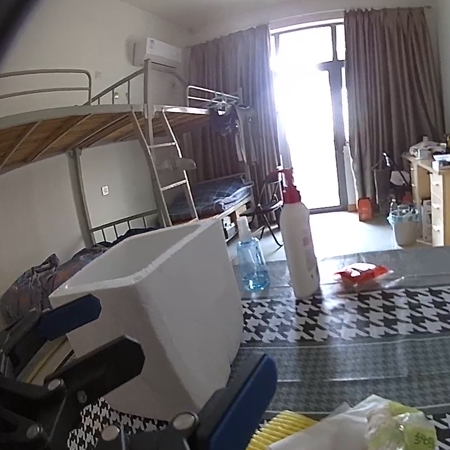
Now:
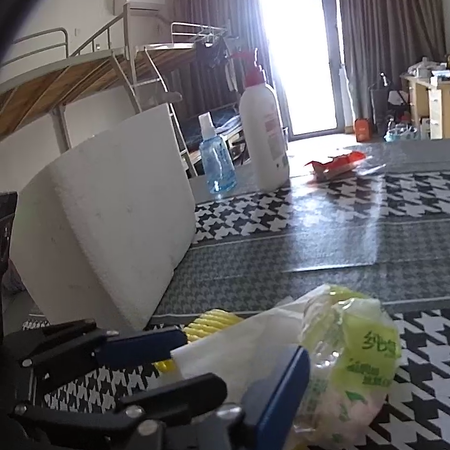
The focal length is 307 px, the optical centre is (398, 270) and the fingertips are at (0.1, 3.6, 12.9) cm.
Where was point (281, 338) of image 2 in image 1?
[353, 437]
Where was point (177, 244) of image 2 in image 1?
[232, 344]
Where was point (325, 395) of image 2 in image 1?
out of view
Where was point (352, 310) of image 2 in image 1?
[409, 421]
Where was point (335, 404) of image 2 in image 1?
out of view
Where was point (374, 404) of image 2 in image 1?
out of view
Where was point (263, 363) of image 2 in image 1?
out of view
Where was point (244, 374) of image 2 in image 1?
out of view
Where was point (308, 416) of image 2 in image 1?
out of view
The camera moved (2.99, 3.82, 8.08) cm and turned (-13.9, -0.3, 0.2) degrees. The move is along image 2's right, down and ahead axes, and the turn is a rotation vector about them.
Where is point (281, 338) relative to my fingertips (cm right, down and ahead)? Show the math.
Match in image 1: (353, 437)
Lens distortion: large, but it mostly cancels out here
With the camera's turn undone = (353, 437) rotated by (13.9, 0.3, -0.2) degrees = (359, 350)
Parallax in x = 359 - 281 = 78 px
Pixels from centre = 359 - 398 = -39 px
Depth = (focal length × move right - pixels from centre × move ahead) / parallax = (307 × 2.99 - (-39) × 8.08) / 78 = (917.93 - (-315.12)) / 78 = 1233.05 / 78 = 15.8 cm
Right of the camera ≈ -6.5 cm
Down from the camera ≈ 3.8 cm
From the fingertips = (right, down, depth) - fingertips = (-6.5, 3.8, 15.8) - (0.1, 3.6, 12.9) = (-6.6, 0.2, 2.9) cm
Would closing now pinch that exact spot? no
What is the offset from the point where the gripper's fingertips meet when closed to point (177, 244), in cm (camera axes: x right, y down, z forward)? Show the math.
Match in image 1: (232, 344)
Lens distortion: too large to triangulate
Depth by eye ≈ 25.5 cm
Right of the camera ≈ -22.9 cm
Down from the camera ≈ -2.7 cm
From the fingertips = (right, down, depth) - fingertips = (-22.9, -2.7, 25.5) - (0.1, 3.6, 12.9) = (-23.0, -6.3, 12.6) cm
Would closing now pinch that exact spot? no
